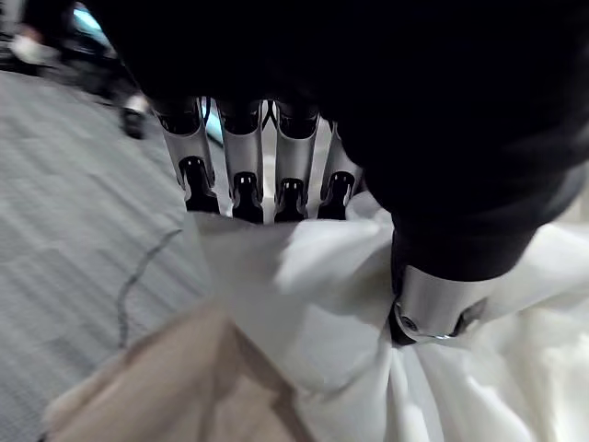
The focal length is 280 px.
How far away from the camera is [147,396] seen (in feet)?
0.431

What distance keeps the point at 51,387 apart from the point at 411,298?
72.5cm

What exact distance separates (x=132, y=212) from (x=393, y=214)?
111.4cm

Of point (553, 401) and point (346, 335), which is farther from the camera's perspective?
point (553, 401)

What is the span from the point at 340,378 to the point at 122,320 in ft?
2.504

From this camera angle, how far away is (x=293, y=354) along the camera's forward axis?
0.347ft

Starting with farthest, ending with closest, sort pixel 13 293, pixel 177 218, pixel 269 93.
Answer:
pixel 177 218, pixel 13 293, pixel 269 93

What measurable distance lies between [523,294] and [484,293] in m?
0.070

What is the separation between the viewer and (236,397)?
12.7cm

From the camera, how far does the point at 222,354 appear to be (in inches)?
5.42

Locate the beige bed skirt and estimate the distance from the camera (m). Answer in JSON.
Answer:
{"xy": [157, 388], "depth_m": 0.133}

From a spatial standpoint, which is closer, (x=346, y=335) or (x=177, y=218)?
(x=346, y=335)

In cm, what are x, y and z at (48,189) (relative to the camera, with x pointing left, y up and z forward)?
(78.5, 12.7, 86.0)

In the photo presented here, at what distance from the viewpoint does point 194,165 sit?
0.407 feet

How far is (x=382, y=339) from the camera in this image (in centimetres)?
10.6

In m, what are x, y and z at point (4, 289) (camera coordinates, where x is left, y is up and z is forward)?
(0.643, -0.128, 0.594)

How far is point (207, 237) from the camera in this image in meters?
0.120

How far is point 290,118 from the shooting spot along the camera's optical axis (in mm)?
114
